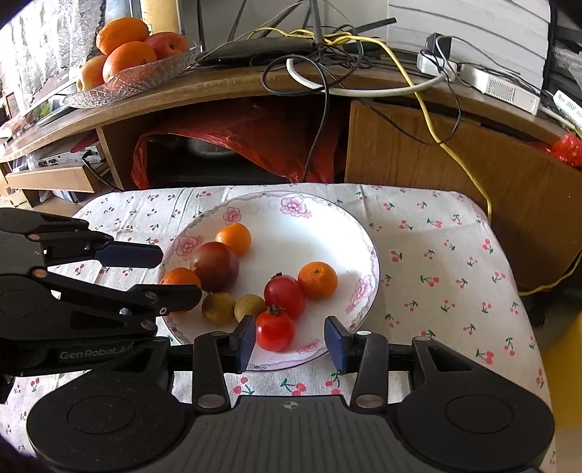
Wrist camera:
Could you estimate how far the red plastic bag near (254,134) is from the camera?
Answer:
Roughly 37.0 centimeters from the viewpoint.
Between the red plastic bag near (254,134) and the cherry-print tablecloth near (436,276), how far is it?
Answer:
My estimate is 31.2 centimeters.
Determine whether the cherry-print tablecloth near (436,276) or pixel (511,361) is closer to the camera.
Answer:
Pixel (511,361).
